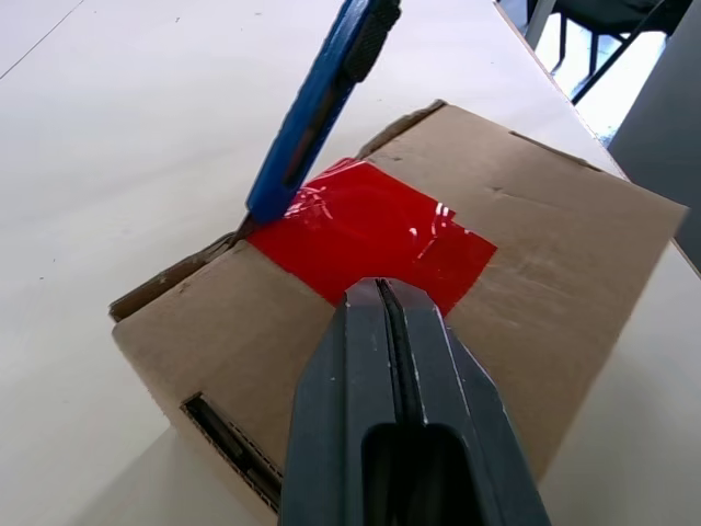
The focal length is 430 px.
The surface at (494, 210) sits 12.9 cm from the camera.
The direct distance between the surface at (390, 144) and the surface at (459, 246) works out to 5.0 cm.
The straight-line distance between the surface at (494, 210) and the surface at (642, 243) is 4.2 cm.
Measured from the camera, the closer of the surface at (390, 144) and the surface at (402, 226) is the surface at (402, 226).
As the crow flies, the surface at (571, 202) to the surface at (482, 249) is 3.7 cm.
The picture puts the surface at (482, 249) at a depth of 11.9 cm.
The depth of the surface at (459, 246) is 11.9 cm.
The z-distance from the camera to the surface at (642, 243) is 12.2 cm.
